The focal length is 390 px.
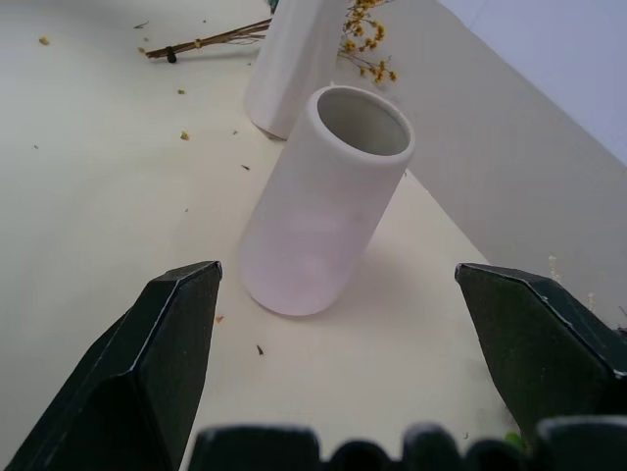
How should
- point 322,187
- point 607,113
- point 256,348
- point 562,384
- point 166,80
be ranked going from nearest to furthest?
point 562,384
point 322,187
point 256,348
point 166,80
point 607,113

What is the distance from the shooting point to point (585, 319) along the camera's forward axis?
6.7 cm

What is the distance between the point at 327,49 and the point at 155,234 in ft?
0.662

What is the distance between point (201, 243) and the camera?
0.274 metres

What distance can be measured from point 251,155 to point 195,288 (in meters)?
0.279

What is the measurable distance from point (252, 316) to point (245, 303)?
10mm

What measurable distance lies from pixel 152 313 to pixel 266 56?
0.308m

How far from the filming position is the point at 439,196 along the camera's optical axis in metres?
0.403

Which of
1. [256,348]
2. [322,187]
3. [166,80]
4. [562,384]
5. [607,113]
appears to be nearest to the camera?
[562,384]

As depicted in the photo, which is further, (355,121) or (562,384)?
(355,121)

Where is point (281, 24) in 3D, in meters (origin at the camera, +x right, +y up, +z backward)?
(-0.023, 0.168, -0.306)

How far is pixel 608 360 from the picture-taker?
0.059 meters

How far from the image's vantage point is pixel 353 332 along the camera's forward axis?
27.2 cm

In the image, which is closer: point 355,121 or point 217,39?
point 355,121

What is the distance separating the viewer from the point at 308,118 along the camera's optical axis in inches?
7.29

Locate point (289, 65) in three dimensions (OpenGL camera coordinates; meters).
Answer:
(-0.017, 0.140, -0.318)

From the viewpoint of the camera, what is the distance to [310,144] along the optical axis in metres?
0.187

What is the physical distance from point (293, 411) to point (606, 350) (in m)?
0.197

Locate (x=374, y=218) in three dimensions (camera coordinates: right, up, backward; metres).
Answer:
(0.035, 0.009, -0.211)

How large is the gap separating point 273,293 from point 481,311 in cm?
17.2

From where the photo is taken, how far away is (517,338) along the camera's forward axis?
0.077m

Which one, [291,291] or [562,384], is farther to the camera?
[291,291]

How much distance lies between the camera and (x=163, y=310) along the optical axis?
0.226 feet
